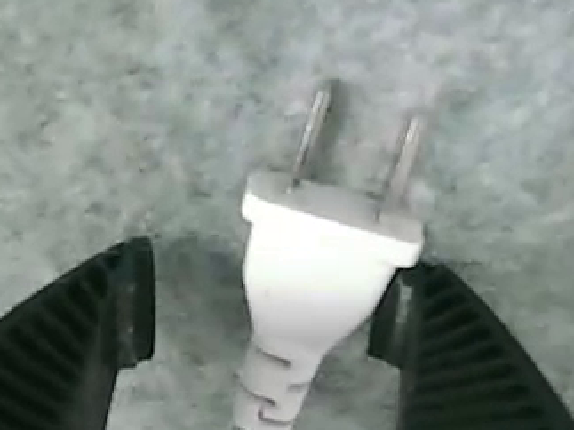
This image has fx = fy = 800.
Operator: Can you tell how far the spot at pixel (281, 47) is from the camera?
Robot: 4.1 in
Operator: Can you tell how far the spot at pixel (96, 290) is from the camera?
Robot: 4.3 in
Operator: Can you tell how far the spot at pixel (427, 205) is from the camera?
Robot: 4.5 in
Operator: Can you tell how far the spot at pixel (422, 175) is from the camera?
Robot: 4.4 in
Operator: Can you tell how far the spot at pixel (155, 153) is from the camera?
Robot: 4.4 in
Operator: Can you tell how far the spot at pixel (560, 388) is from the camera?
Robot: 5.2 in
